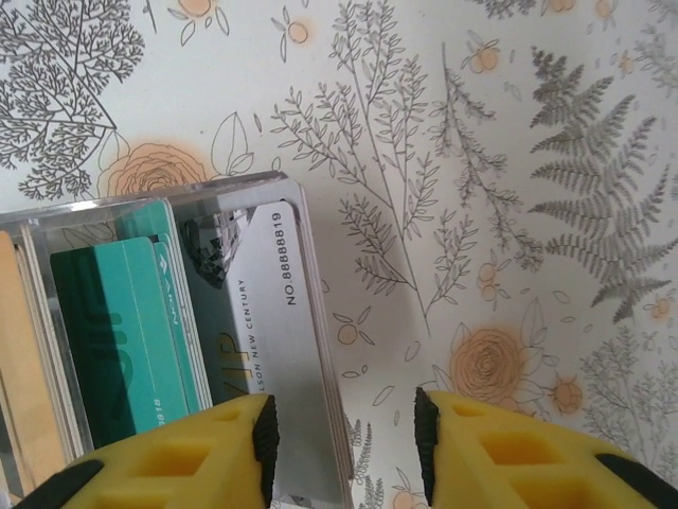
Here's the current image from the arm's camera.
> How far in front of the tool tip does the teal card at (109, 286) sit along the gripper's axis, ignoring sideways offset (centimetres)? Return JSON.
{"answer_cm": 3.4}
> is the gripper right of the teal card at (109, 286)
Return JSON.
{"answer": true}
